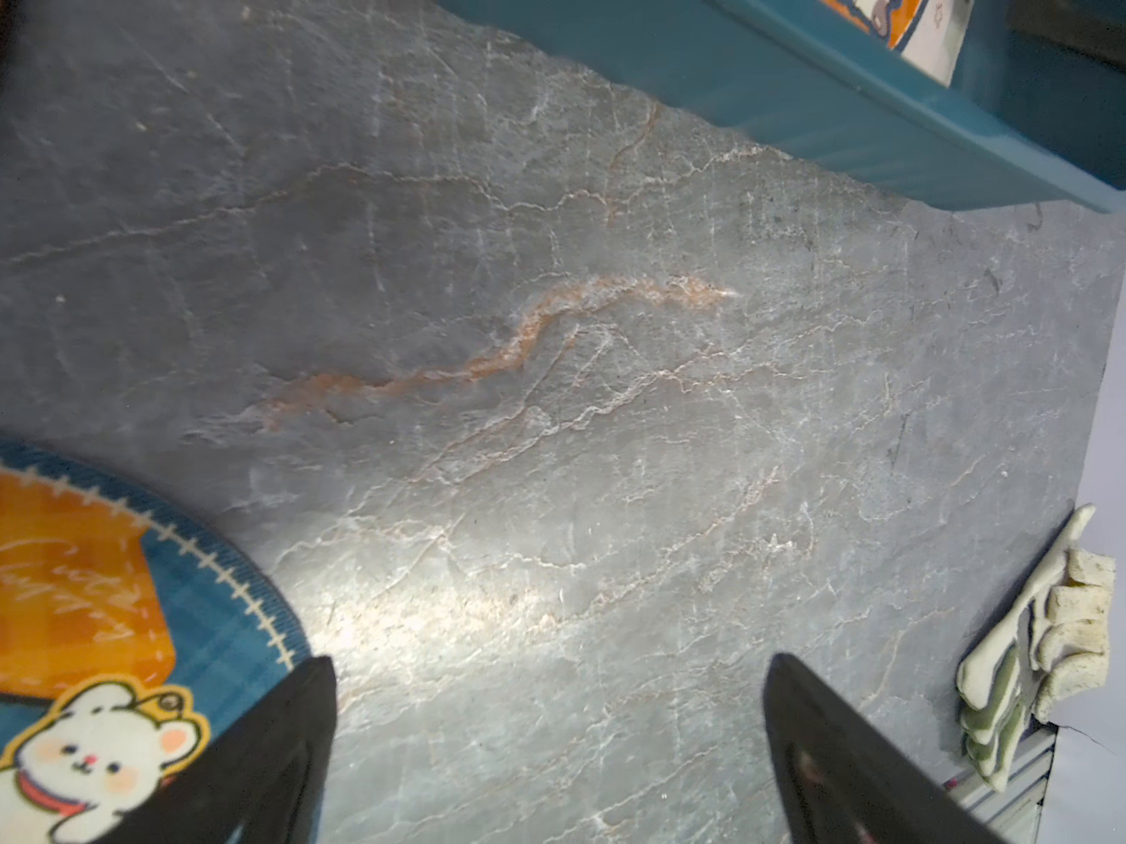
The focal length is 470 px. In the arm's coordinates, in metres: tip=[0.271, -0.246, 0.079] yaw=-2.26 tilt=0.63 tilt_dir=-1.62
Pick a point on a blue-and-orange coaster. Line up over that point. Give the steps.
Blue-and-orange coaster: pixel (70, 634)
Spot straight below the gripper: (435, 567)
Error right in the image ≈ -0.085 m
Error up in the image ≈ 0.003 m
Image right, in the arm's axes = (cos(yaw), sin(yaw)) = (cos(-2.26), sin(-2.26)) = (-0.636, -0.772)
Image up, in the arm's axes = (-sin(yaw), cos(yaw)) = (0.772, -0.636)
Move = error right × image right + error up × image up = -0.085 × (-0.636, -0.772) + 0.003 × (0.772, -0.636) = (0.056, 0.064) m
New position = tip + move = (0.271, -0.246) + (0.056, 0.064) = (0.327, -0.182) m
Length of the move = √(0.056² + 0.064²) = 0.085 m
Lined up already (within 0.02 m)? 0.085 ≥ 0.02, so no
